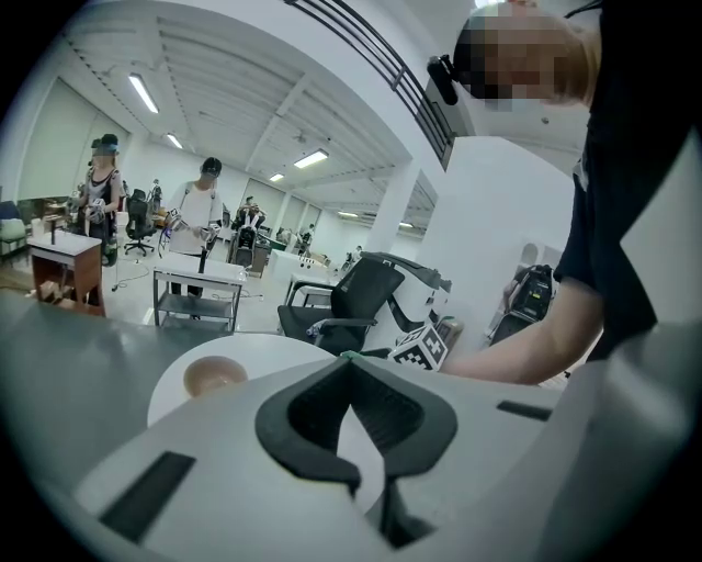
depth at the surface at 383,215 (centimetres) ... 194.6
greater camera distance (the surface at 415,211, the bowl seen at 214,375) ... surface at 415,211
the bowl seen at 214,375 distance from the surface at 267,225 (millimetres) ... 6005
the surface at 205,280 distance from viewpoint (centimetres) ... 100.3
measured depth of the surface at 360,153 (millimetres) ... 2437
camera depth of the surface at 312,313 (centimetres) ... 120.4
